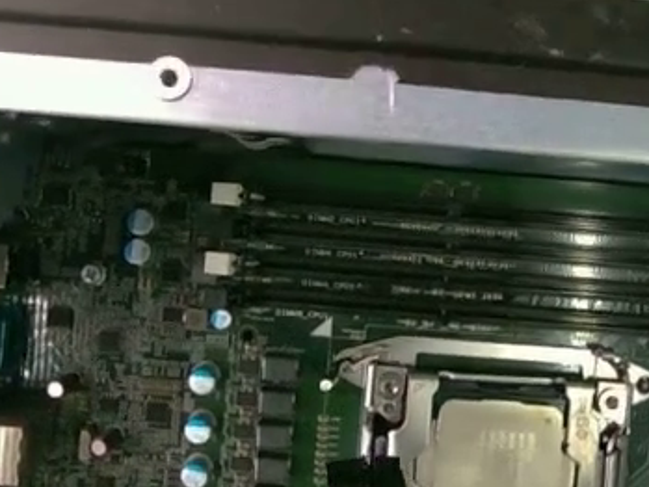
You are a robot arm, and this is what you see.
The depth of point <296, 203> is 23.0 centimeters.
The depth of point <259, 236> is 22.8 centimeters.
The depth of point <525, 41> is 8.1 centimeters.
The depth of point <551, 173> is 23.0 centimeters.
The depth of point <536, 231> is 23.2 centimeters.
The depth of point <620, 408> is 23.1 centimeters.
